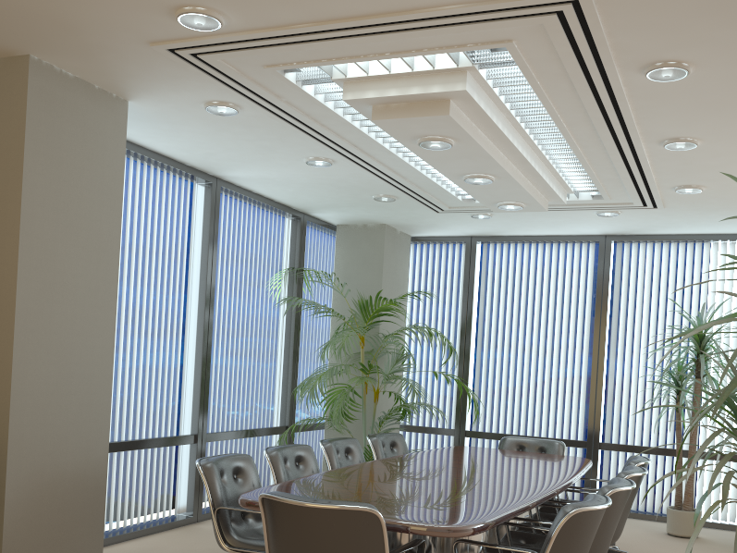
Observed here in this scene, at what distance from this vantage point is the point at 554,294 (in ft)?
30.2

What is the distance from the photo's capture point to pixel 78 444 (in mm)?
4817

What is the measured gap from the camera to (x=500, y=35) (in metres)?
3.93

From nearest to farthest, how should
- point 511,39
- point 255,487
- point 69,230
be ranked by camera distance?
point 511,39 → point 69,230 → point 255,487

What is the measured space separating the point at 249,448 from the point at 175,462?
1.19 m

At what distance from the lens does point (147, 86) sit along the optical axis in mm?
4980

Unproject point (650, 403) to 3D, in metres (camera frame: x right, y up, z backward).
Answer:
(2.75, -1.24, -7.85)

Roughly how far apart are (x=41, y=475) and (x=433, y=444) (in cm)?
573

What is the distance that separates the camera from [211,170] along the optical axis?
7.06 meters

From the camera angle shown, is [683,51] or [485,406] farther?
[485,406]

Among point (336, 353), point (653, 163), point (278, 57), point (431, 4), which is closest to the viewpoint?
point (431, 4)

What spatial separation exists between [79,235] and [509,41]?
8.76 ft

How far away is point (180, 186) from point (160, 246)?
0.62m

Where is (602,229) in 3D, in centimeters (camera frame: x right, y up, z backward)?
(246, 48, -868)

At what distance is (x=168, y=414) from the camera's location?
6797mm

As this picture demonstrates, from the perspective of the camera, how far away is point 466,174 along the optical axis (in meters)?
5.85

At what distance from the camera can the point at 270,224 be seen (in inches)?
332

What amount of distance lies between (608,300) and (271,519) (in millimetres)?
6105

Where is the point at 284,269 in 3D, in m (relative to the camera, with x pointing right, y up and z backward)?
(-0.88, 0.07, -8.61)

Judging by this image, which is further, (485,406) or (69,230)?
(485,406)

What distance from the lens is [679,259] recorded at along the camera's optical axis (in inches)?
345

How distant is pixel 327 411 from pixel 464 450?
7.54ft
